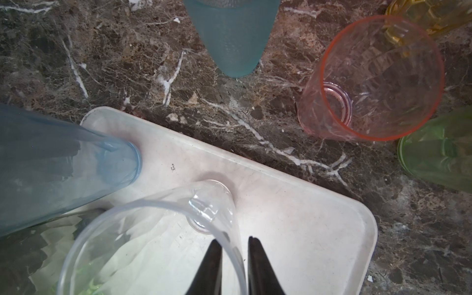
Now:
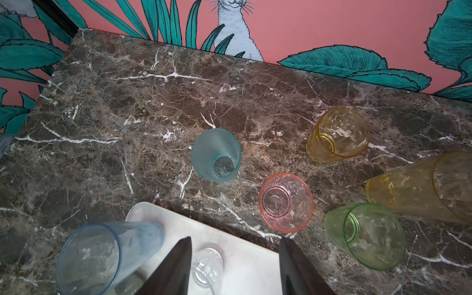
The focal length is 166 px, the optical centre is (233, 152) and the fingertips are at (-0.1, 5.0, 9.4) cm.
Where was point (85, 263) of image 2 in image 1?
out of view
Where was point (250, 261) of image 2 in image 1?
[276, 199]
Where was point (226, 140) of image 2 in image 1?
out of view
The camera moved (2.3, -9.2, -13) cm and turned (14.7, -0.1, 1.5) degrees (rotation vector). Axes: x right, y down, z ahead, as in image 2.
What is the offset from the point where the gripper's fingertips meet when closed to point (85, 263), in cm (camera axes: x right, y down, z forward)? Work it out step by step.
Same point in image 1: out of view, so can't triangulate
Estimated depth ≈ 20.8 cm
Right of the camera ≈ -18.7 cm
Down from the camera ≈ 13.0 cm
From the fingertips = (right, down, depth) - fingertips = (-18.7, 13.0, 20.8) - (-0.1, 5.0, 9.4) = (-18.6, 8.0, 11.4) cm
Is that point where the fingertips would close? no
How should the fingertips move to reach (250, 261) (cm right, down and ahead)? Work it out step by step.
Same point in image 1: (276, 199)
Lens distortion: small
With the camera's turn undone = (276, 199) rotated by (-14.7, 0.1, -1.5) degrees = (283, 248)
Disparity in x = 283 - 250 = 33 px
Pixels from centre = 283 - 233 = 50 px
Depth = (focal length × move right - pixels from centre × move ahead) / disparity = (166 × 2.3 - 50 × (-13)) / 33 = (381.8 - (-650)) / 33 = 1031.8 / 33 = 31.3 cm
Right of the camera ≈ 3.2 cm
Down from the camera ≈ 19.3 cm
From the fingertips = (right, down, depth) - fingertips = (3.2, 19.3, 31.3) - (-0.1, 5.0, 9.4) = (3.3, 14.3, 21.9) cm
Is that point where the fingertips would close? no
